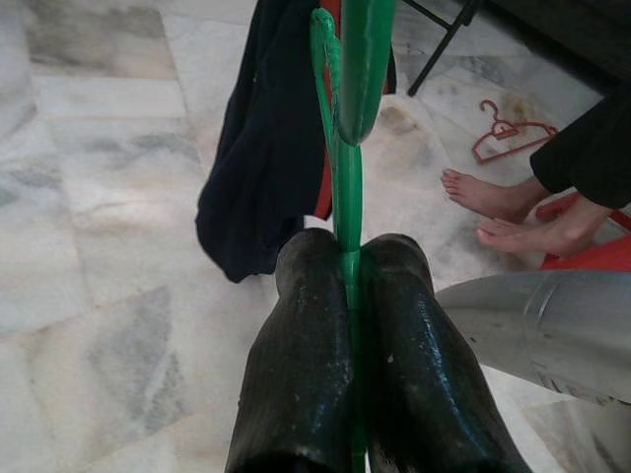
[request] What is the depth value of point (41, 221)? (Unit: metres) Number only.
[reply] 0.740
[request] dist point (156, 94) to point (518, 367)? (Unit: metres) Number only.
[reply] 0.895
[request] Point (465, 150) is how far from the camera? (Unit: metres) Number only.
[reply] 1.085
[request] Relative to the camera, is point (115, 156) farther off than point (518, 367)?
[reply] Yes.
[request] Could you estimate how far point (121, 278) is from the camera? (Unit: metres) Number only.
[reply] 0.737
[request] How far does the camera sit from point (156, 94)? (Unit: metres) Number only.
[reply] 0.900
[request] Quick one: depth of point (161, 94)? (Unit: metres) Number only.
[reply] 0.903
